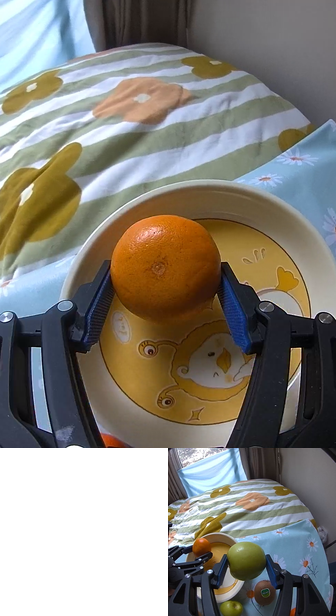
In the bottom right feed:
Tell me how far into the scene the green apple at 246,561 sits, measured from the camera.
9.0 cm
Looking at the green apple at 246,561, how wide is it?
5.1 cm
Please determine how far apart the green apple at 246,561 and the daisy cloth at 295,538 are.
20.7 cm
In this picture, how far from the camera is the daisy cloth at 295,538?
22.2 cm
